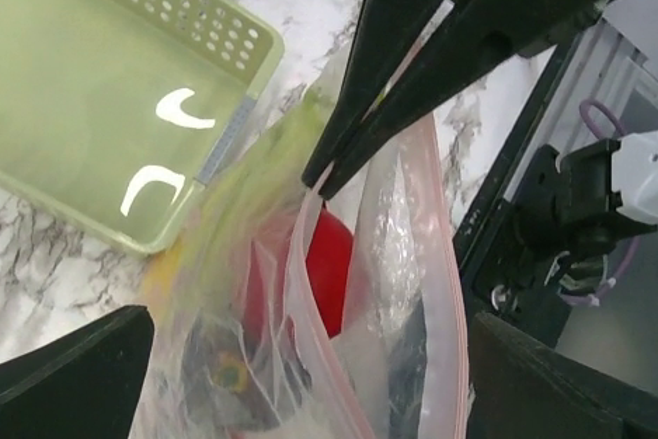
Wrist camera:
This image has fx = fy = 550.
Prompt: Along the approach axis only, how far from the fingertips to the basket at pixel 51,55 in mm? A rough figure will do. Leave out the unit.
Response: 337

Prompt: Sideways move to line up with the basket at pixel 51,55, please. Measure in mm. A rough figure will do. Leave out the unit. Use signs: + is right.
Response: -223

